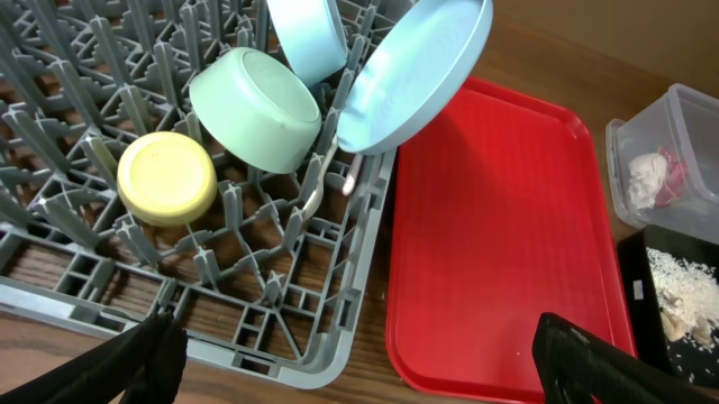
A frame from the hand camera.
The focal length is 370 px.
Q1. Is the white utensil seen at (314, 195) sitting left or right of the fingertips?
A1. left

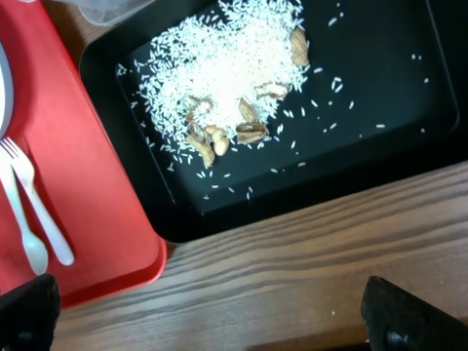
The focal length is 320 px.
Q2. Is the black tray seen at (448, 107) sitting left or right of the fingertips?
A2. right

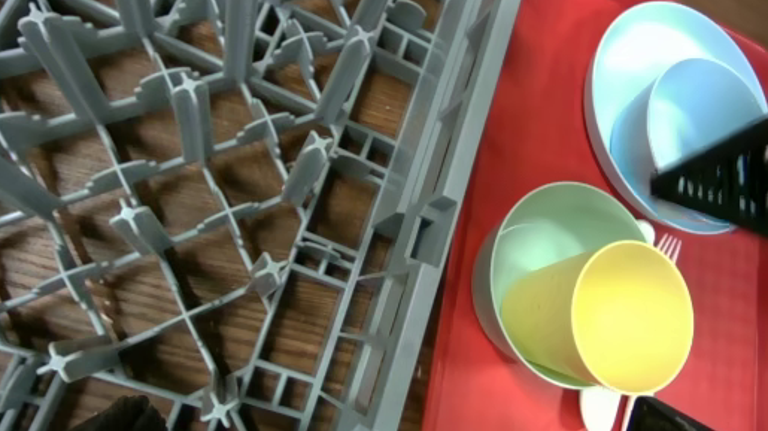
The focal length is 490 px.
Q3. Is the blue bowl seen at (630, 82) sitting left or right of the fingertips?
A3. right

